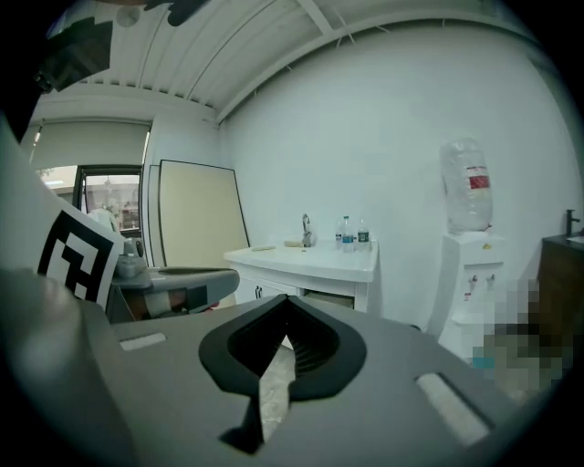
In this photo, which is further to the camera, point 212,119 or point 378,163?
point 212,119

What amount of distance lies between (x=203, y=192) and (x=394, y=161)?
5.854ft

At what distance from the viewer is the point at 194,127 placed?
1524mm

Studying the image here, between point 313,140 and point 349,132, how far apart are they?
307mm

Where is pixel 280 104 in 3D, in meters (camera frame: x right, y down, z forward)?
(-0.121, -1.366, 1.167)

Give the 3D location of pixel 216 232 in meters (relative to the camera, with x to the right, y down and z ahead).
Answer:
(-0.833, 0.006, 1.421)

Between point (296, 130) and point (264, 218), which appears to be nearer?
point (296, 130)

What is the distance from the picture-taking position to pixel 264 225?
1474mm

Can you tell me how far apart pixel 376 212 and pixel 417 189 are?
305 millimetres

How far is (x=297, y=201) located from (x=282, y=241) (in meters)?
0.418

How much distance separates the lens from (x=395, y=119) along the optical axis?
0.641 meters

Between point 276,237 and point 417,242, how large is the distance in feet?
3.875

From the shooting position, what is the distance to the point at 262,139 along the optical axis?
1.366m

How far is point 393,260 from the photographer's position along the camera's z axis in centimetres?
78.7

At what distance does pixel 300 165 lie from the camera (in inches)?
44.38

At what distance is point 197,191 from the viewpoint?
131.7cm

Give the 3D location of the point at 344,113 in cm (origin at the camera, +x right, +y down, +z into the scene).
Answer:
(40.6, -91.3, 83.5)

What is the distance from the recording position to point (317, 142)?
1007 millimetres

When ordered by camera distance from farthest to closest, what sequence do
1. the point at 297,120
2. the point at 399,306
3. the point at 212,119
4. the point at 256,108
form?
the point at 212,119
the point at 256,108
the point at 297,120
the point at 399,306

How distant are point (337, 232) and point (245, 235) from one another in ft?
3.917

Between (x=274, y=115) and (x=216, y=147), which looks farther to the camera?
(x=216, y=147)

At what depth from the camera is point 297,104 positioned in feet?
3.446

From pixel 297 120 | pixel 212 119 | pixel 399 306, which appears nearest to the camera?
pixel 399 306
